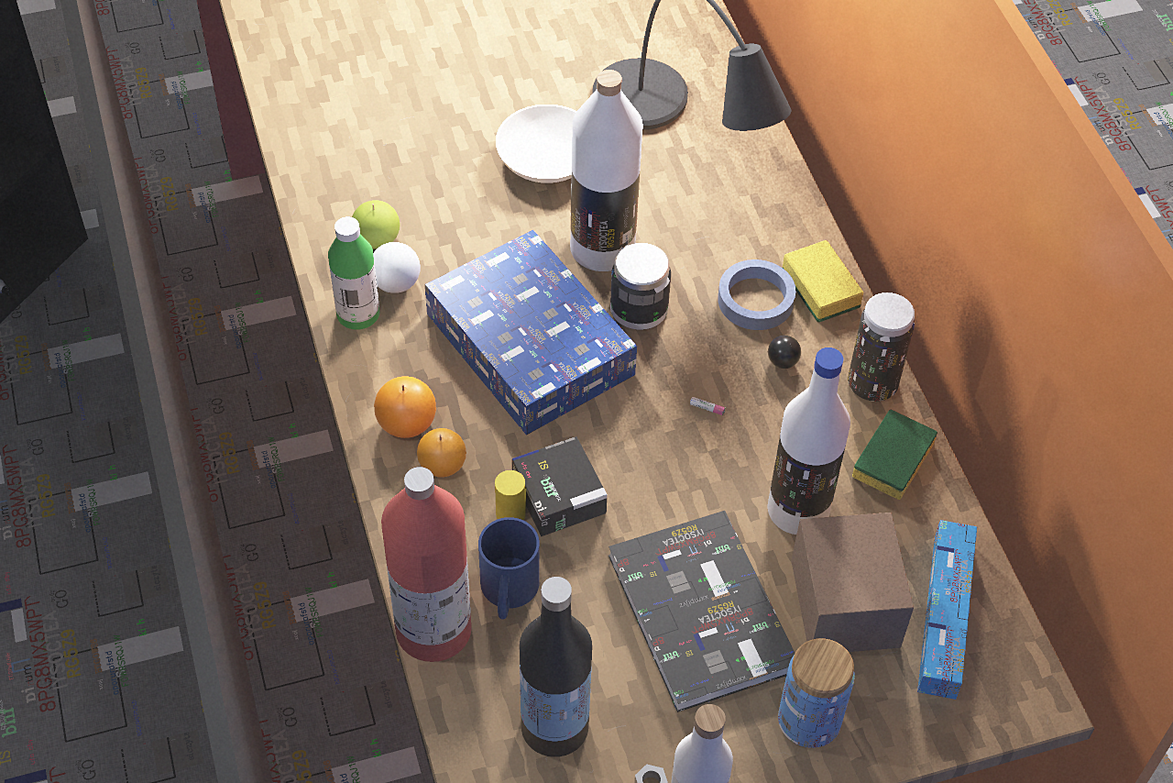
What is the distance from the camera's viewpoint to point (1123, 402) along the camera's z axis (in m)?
2.048

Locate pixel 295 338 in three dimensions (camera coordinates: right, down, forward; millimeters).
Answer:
(-563, -102, 3569)

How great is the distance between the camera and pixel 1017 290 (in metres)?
2.247

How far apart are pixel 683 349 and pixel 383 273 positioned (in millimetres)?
400

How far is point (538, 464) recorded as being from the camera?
222.4 cm

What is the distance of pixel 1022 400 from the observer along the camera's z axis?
2307mm

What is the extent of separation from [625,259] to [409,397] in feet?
1.100

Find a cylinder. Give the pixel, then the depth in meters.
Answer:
[509, 495], 2.166 meters

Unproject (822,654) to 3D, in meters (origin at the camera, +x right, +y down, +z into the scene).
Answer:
(0.253, 0.281, 1.976)

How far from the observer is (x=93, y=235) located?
12.191 ft

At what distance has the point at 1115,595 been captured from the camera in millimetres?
2177

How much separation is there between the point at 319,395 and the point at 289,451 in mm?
136

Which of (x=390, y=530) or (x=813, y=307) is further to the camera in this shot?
(x=813, y=307)

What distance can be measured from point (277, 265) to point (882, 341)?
175.1 centimetres

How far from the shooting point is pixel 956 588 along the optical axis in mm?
2136

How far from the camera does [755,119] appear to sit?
2.312 metres

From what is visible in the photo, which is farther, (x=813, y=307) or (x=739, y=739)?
(x=813, y=307)

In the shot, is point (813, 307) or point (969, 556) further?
point (813, 307)
